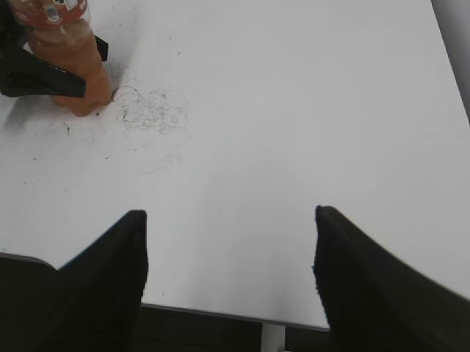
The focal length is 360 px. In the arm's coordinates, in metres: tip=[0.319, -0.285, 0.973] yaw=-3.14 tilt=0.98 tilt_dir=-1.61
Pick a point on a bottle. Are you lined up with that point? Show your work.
Bottle: at (70, 59)
Going straight down, the gripper lands at: (211, 323)
Gap right in the picture ≈ -0.131 m
Gap up in the picture ≈ 0.203 m
Picture right, in the arm's axes = (cos(yaw), sin(yaw)) = (cos(-3.14), sin(-3.14)) = (-1.000, -0.002)
Picture up, in the arm's axes = (-sin(yaw), cos(yaw)) = (0.002, -1.000)
Move = gap right · picture right + gap up · picture up = -0.131 · (-1.000, -0.002) + 0.203 · (0.002, -1.000) = (0.131, -0.203) m
Goal = tip + move = (0.319, -0.285) + (0.131, -0.203) = (0.450, -0.488) m
Distance to move = √(0.131² + (-0.203)²) = 0.242 m
Lined up (within 0.02 m)? 0.242 ≥ 0.02, so no
